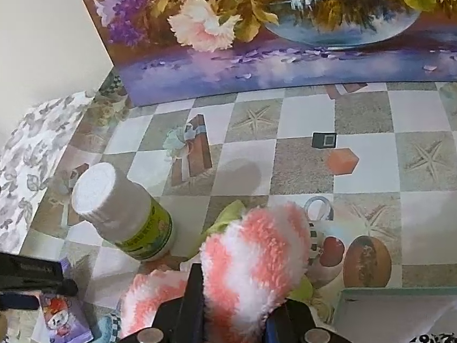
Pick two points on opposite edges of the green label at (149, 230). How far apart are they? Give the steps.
Real span ≈ 5.5 cm
Edge pixels: (129, 255), (167, 211)
Span in pixels = sqrt((167 - 129)^2 + (255 - 211)^2) = 58 px
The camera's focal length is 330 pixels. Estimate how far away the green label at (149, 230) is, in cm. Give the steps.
Distance = focal length * real span / span in pixels = 330 * 5.5 / 58 = 31.3 cm
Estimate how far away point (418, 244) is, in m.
0.239
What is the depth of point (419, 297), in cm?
20.8
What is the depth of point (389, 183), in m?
0.277
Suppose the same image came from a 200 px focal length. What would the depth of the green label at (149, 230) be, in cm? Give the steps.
Distance = focal length * real span / span in pixels = 200 * 5.5 / 58 = 19.0 cm
